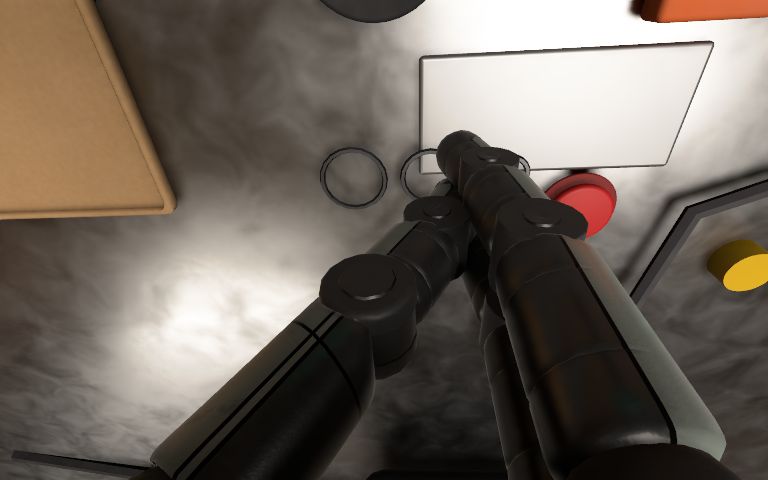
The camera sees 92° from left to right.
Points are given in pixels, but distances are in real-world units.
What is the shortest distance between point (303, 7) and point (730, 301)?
53.9 cm

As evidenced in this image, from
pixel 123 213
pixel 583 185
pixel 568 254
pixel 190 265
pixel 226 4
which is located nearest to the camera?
pixel 568 254

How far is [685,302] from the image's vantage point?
0.430 metres

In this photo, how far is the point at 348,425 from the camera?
0.062 metres

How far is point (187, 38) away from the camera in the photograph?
0.957ft

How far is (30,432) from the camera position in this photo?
0.651 meters

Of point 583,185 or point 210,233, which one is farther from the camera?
point 210,233

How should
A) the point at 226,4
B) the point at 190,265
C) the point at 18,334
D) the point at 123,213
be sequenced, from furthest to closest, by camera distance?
the point at 18,334, the point at 190,265, the point at 123,213, the point at 226,4

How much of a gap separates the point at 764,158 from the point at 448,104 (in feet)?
0.948

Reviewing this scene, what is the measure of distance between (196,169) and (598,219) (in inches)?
15.07

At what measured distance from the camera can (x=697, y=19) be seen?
0.824ft

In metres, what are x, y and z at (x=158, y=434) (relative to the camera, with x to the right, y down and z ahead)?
(-0.388, 0.335, 0.640)

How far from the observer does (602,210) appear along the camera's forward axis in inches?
13.50

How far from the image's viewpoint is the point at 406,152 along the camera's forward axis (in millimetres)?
338

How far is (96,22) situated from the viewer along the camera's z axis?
27.8 centimetres

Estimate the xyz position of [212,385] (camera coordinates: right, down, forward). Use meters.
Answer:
(-0.255, 0.216, 0.553)

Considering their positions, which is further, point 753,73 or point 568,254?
point 753,73

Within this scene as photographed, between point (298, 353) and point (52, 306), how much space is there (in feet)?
1.890

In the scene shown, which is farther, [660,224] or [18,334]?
[18,334]

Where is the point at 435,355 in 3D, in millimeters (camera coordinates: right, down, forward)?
(69, 154, 498)

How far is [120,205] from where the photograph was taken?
370 millimetres

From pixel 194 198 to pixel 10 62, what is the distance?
16.7 cm

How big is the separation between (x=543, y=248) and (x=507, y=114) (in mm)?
274
